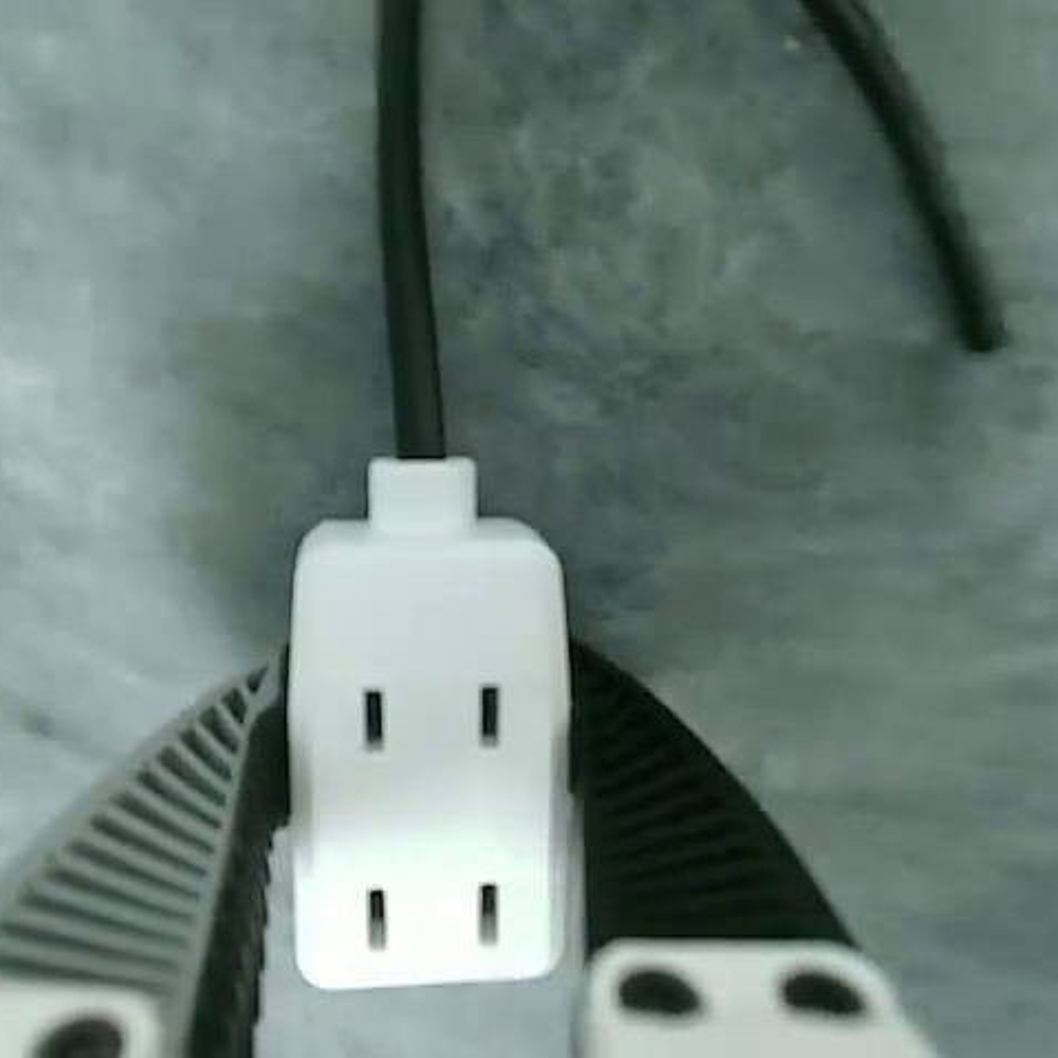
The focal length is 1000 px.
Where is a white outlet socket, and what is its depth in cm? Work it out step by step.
Position in the image: (426, 752)
Endpoints: (428, 461), (428, 984)
Size in pixels = 984 - 461 = 523 px
True size ≈ 5.3 cm
Depth = focal length × true size / size in pixels = 1000 × 5.3 / 523 = 10.1 cm
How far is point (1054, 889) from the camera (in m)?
0.13
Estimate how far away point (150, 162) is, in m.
0.10
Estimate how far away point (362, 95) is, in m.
0.09
